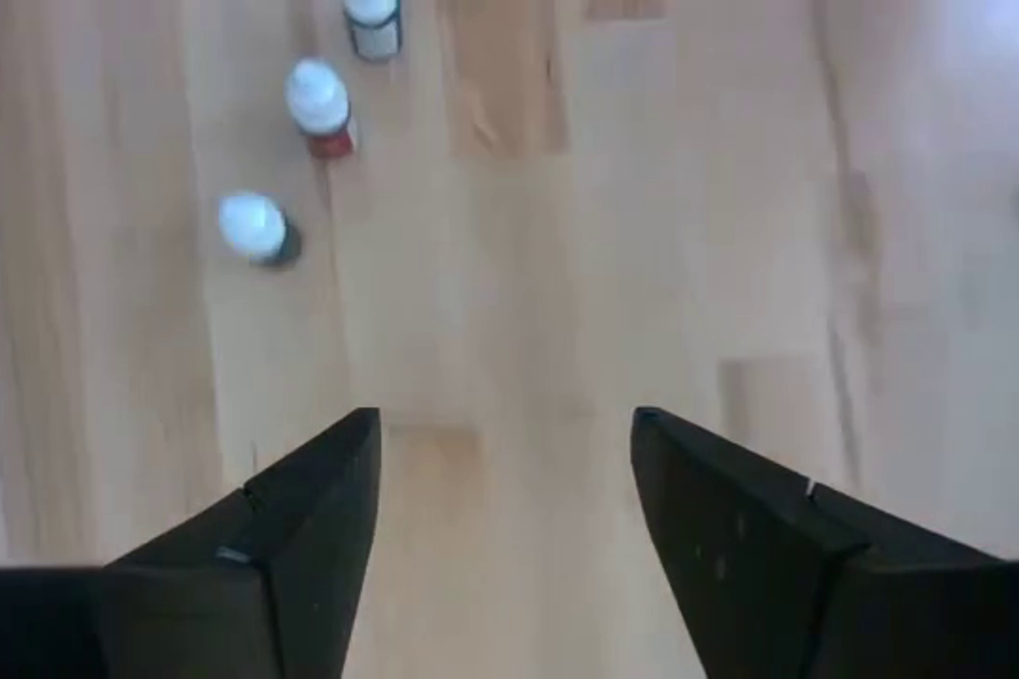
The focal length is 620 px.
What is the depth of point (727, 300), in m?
0.221
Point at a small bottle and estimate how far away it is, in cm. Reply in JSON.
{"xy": [319, 104], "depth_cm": 17.8}
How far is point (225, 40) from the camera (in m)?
0.216
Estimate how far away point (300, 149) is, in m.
0.216
